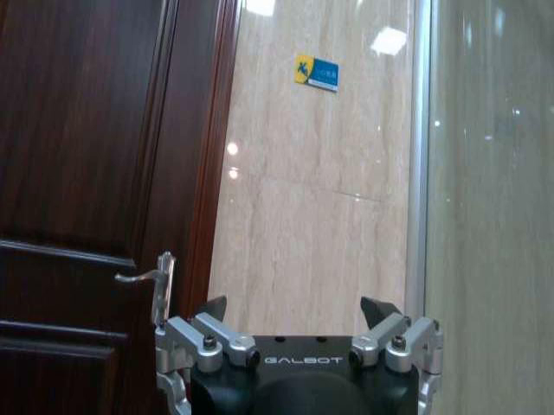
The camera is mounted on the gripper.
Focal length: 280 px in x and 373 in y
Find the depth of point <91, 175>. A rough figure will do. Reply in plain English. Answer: Around 28 inches.
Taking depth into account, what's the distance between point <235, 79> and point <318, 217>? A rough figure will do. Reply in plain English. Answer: Roughly 14 inches.
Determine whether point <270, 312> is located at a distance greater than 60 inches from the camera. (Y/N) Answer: N.
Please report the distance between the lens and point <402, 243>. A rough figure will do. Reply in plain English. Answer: 30 inches or so.
